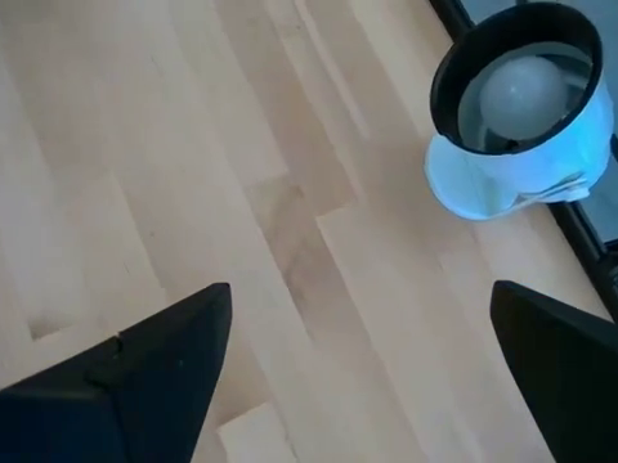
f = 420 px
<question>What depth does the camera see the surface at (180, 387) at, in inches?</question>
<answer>Approx. 3.1 in.</answer>
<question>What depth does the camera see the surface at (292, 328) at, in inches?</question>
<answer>Approx. 13.8 in.</answer>
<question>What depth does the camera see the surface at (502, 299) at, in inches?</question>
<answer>Approx. 4.0 in.</answer>
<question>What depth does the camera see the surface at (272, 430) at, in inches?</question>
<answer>Approx. 12.9 in.</answer>
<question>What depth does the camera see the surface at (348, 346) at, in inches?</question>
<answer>Approx. 14.0 in.</answer>
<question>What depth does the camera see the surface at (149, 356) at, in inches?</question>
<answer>Approx. 2.7 in.</answer>
